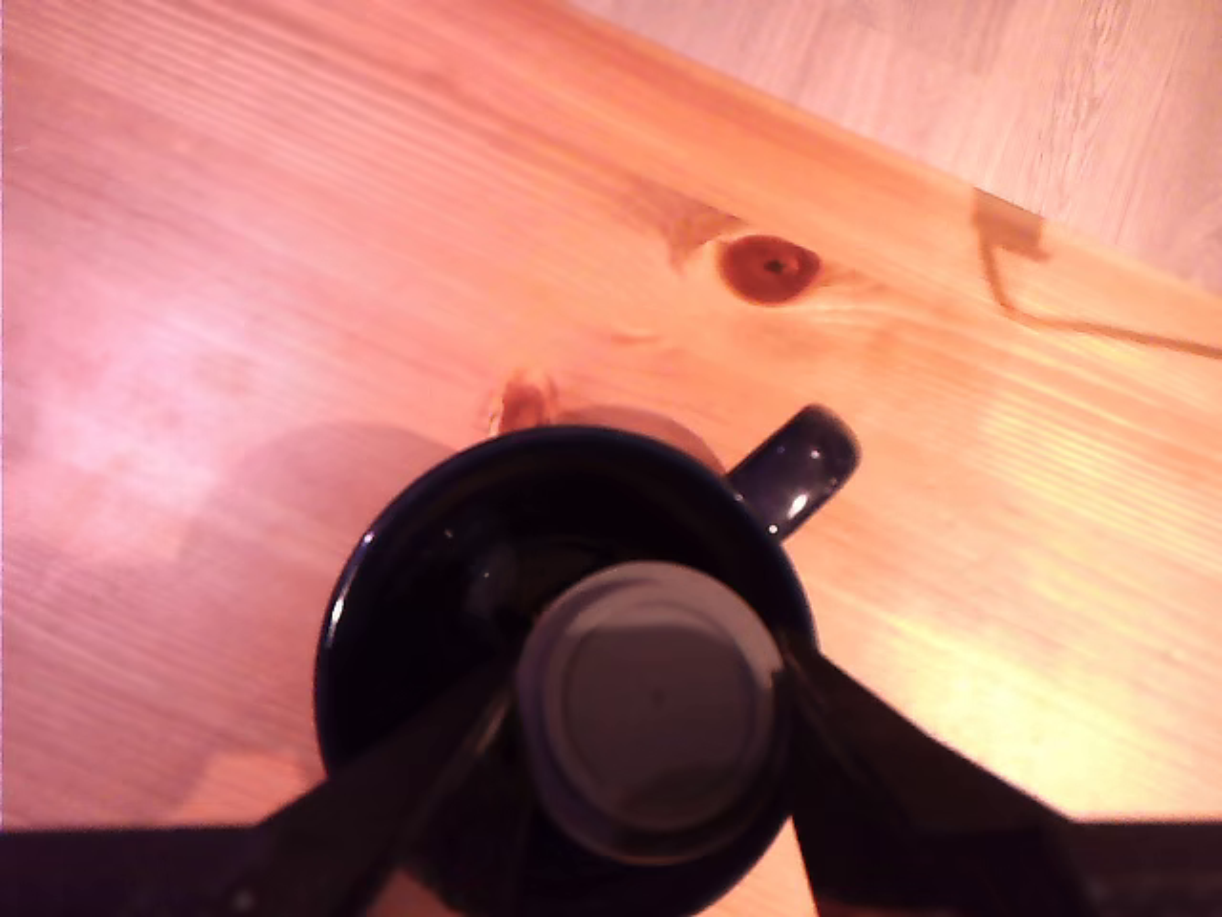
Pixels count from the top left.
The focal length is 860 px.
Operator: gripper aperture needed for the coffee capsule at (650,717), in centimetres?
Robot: 3.2 cm or so.
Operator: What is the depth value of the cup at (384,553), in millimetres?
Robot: Depth: 142 mm.
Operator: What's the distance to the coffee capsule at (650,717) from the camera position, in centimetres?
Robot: About 10.3 cm.
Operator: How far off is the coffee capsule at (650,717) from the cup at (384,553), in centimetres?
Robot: It comes to 6.0 cm.
